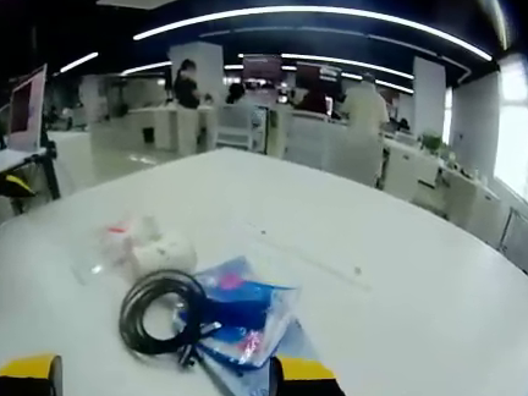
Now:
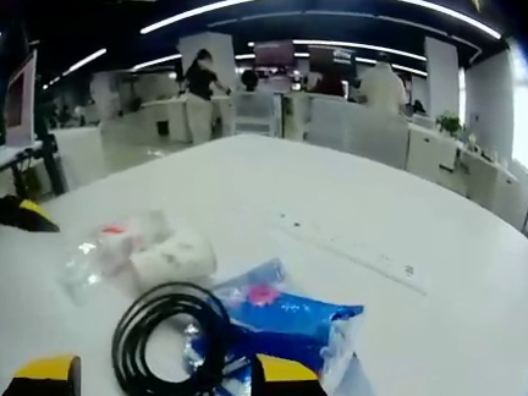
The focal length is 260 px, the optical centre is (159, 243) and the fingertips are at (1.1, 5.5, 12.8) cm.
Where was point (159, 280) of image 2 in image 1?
[154, 268]
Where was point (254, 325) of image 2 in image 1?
[223, 298]
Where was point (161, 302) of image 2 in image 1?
[156, 285]
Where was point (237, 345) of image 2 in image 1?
[210, 312]
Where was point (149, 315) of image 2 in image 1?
[146, 294]
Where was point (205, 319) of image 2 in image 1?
[188, 296]
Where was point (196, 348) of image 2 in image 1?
[181, 317]
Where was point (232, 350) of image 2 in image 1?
[207, 316]
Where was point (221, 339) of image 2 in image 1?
[199, 310]
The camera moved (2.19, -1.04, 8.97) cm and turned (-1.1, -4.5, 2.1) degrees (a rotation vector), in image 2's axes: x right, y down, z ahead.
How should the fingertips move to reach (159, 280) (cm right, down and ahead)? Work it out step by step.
Same point in image 1: (154, 268)
Lens distortion: small
With the camera's turn undone = (154, 268) rotated by (1.1, 4.5, -2.1) degrees = (175, 263)
Shift in y = 263 − 280 = -17 px
Pixels from centre = 263 − 243 = 20 px
Depth = (focal length × move down − pixels from centre × move ahead) / shift = (260 × (-1.04) − 20 × 8.97) / (-17) = (-270.4 − 179.4) / (-17) = -449.8 / (-17) = 26.5 cm
Right of the camera = (x − centre x) × depth / focal length = (159 − 159) × 26.5 / 260 = 0.0 cm
Down from the camera = (y − centre y) × depth / focal length = (280 − 243) × 26.5 / 260 = 3.8 cm
Offset = (right, down, depth) − fingertips = (0.0, 3.8, 26.5) − (1.1, 5.5, 12.8) = (-1.1, -1.7, 13.7) cm
Would the fingertips close on that exact spot? no
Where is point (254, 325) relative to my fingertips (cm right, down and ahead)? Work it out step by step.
Same point in image 1: (223, 298)
Lens distortion: too large to triangulate
Depth by eye ≈ 18.1 cm
Right of the camera ≈ 7.3 cm
Down from the camera ≈ 6.3 cm
Offset = (right, down, depth) − fingertips = (7.3, 6.3, 18.1) − (1.1, 5.5, 12.8) = (6.2, 0.8, 5.3) cm
Would the fingertips close on that exact spot? no
